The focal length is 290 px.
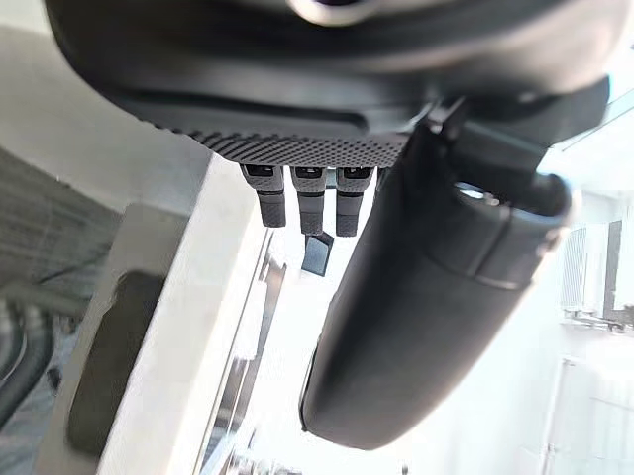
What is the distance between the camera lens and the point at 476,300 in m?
0.05

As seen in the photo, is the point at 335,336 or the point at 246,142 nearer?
the point at 335,336

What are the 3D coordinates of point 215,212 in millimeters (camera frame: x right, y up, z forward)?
(-105, 35, 268)

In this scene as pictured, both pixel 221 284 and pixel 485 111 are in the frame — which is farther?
pixel 221 284

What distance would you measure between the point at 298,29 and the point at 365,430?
80 millimetres

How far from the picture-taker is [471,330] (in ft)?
0.17

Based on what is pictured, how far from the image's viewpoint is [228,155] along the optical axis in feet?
0.31

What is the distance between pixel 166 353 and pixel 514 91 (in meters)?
0.28

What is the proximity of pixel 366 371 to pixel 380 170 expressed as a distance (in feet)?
0.31

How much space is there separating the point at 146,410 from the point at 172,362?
3.9 cm

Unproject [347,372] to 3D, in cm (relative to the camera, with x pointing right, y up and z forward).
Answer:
(0.3, -2.6, 6.2)

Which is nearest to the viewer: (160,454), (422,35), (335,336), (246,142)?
(422,35)

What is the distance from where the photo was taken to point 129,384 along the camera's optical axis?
0.24 metres

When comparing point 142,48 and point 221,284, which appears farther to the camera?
point 221,284

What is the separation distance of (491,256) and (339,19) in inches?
1.57

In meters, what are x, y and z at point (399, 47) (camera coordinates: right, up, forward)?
(0.009, 0.027, 0.040)

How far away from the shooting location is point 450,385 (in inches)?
2.37

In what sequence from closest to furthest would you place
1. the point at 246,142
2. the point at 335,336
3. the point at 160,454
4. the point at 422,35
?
the point at 422,35, the point at 335,336, the point at 246,142, the point at 160,454

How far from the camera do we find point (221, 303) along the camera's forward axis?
0.840ft

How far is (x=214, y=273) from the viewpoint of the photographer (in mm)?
259

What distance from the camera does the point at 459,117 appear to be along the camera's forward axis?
0.05 m

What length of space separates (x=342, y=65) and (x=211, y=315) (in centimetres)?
24.9

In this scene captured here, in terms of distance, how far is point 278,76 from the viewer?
45 mm
